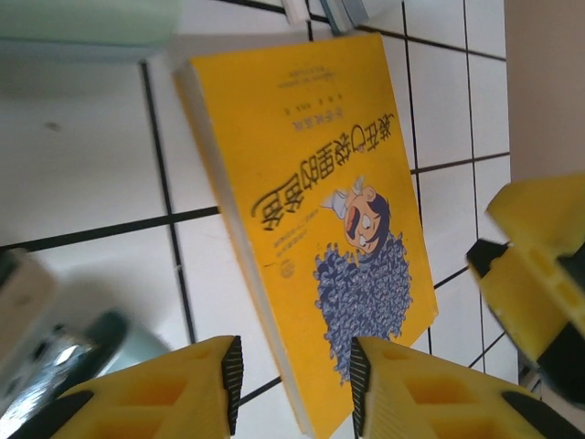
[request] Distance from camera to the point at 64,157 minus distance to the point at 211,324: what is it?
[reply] -4.0 centimeters
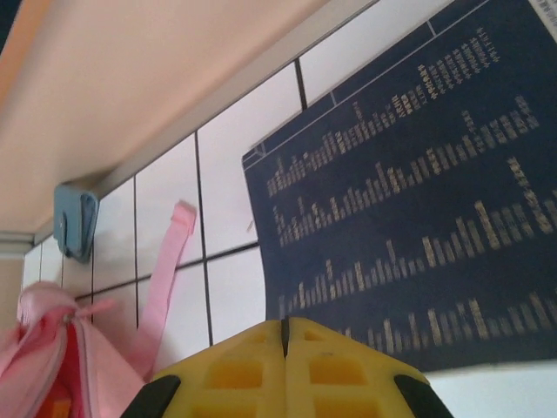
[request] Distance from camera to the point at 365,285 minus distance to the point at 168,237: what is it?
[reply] -12.8 centimeters
